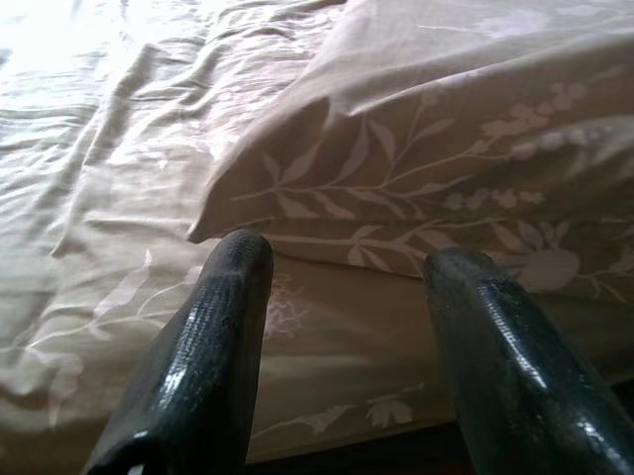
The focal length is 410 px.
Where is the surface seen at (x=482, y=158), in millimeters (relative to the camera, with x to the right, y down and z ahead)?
(106, -52, 260)

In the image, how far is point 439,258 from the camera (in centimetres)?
9.9

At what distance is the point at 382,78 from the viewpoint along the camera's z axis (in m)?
0.281

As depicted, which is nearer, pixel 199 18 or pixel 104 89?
pixel 104 89

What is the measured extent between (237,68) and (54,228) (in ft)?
1.023

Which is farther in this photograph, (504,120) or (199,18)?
(199,18)

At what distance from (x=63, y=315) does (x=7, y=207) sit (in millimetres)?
161

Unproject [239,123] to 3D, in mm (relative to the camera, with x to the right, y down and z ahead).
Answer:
(-96, -137, 472)

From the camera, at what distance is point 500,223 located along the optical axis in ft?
0.922

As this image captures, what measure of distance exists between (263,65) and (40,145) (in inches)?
11.53

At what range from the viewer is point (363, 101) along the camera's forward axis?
0.269m

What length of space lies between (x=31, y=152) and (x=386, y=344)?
446mm

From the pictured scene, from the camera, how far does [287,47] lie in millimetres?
575

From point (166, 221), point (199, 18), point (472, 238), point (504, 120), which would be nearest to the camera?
point (504, 120)

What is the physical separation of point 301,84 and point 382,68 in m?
0.065

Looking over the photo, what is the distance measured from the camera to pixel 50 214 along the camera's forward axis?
0.391 meters

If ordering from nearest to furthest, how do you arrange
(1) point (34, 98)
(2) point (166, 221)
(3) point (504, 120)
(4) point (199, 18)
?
(3) point (504, 120)
(2) point (166, 221)
(1) point (34, 98)
(4) point (199, 18)

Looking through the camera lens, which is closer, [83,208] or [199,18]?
[83,208]

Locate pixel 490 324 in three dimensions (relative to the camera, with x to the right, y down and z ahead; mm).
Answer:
(29, 14, 67)

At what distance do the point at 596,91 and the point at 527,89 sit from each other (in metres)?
0.040

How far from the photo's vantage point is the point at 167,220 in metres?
0.374

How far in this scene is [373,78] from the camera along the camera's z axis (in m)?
0.282

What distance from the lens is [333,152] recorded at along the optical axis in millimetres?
284
